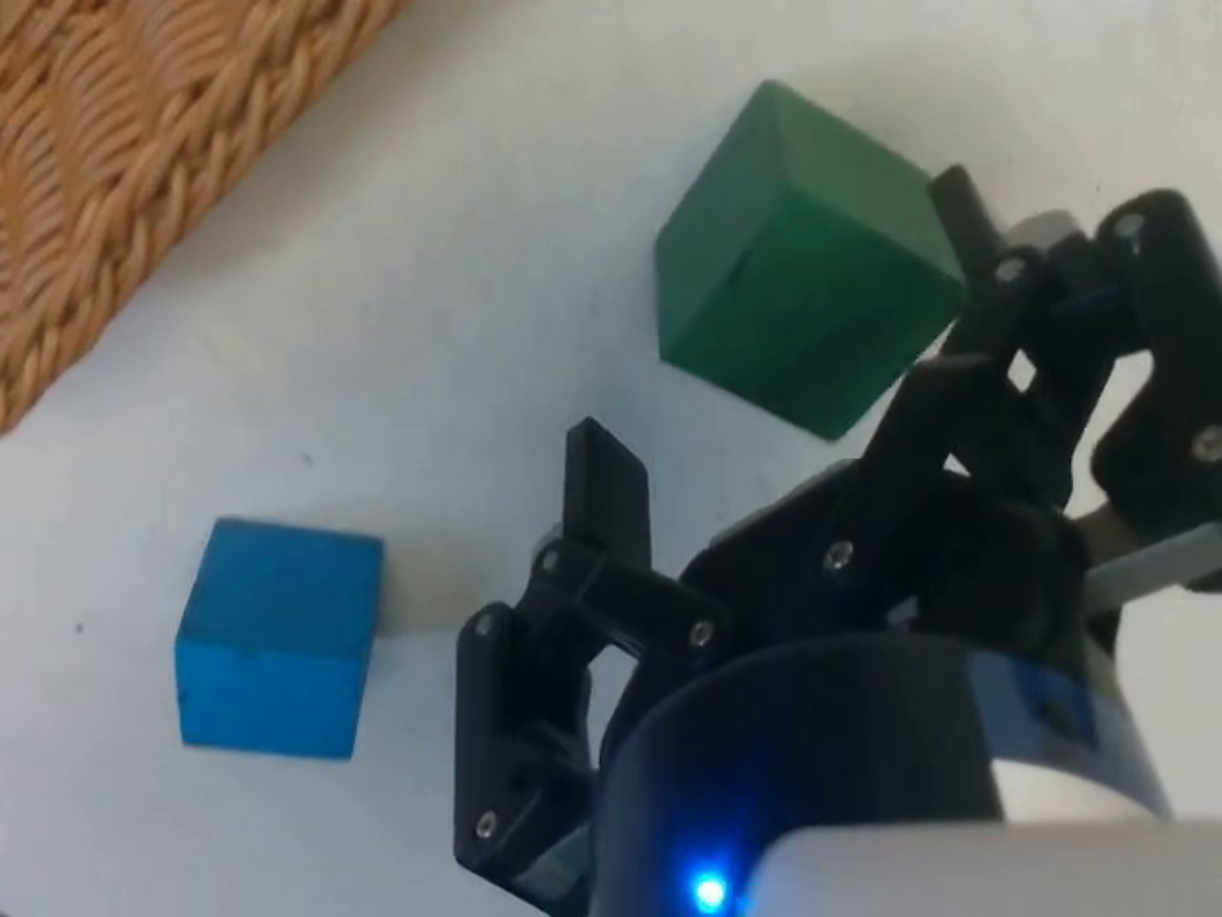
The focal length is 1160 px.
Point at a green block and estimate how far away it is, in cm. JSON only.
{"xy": [802, 287], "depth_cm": 23.9}
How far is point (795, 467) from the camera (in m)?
0.338
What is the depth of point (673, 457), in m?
0.335
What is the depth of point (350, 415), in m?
0.325
